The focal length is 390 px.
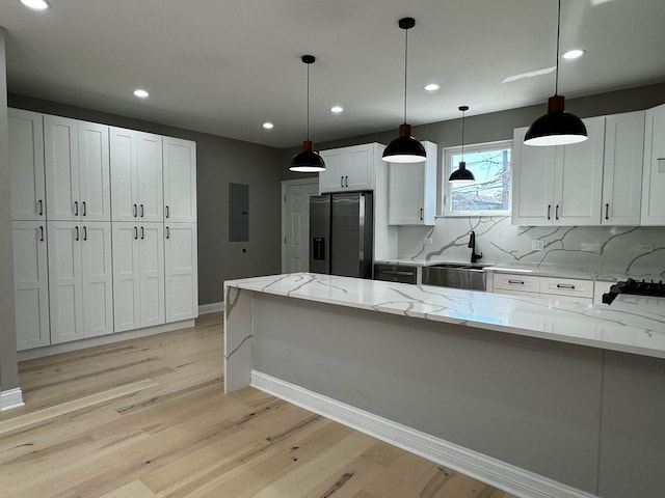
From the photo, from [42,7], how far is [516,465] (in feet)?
12.2

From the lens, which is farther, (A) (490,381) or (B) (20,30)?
(B) (20,30)

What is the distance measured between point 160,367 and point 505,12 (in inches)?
152

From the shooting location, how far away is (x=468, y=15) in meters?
2.46

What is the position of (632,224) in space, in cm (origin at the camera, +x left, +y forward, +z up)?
(-264, 346, 21)

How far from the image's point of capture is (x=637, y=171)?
11.2 ft

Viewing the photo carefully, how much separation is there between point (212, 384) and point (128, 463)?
109cm

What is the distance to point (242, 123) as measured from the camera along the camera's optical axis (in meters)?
5.09

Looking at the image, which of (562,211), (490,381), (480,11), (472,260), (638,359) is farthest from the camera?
(472,260)

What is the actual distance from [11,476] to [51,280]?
2.24m

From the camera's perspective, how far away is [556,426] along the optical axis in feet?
5.89

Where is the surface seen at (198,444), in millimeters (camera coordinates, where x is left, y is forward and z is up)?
(794, 2334, -1164)

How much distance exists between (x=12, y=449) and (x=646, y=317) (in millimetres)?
3426

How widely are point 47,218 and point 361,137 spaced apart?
391 centimetres

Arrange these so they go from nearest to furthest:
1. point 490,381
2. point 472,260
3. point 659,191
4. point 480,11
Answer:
1. point 490,381
2. point 480,11
3. point 659,191
4. point 472,260

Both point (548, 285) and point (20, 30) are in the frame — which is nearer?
point (20, 30)

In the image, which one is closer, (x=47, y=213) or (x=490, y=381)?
(x=490, y=381)

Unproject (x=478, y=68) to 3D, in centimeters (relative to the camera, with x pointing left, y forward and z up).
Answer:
(-122, 327, 150)

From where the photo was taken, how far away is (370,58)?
310 centimetres

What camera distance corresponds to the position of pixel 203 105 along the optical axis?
170 inches

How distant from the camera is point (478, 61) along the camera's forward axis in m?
3.13

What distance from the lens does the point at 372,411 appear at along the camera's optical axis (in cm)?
246

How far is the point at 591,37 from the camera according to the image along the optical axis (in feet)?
8.93
